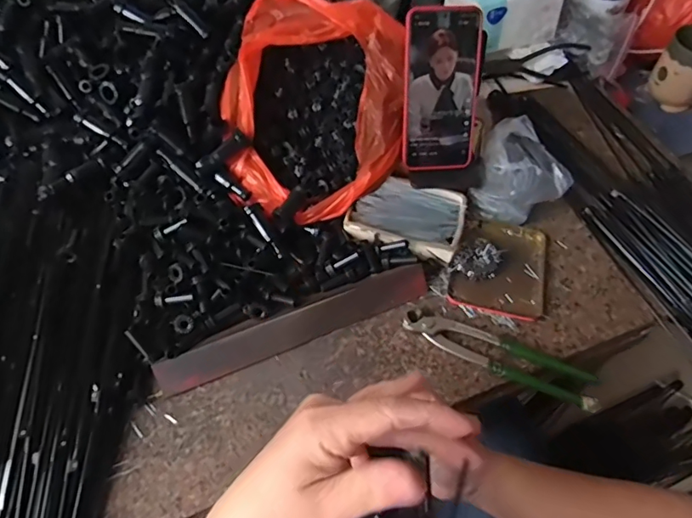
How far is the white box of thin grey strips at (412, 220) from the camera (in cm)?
57.0
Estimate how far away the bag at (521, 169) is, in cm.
59.9
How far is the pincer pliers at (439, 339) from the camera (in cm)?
50.1
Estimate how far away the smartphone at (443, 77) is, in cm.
53.3
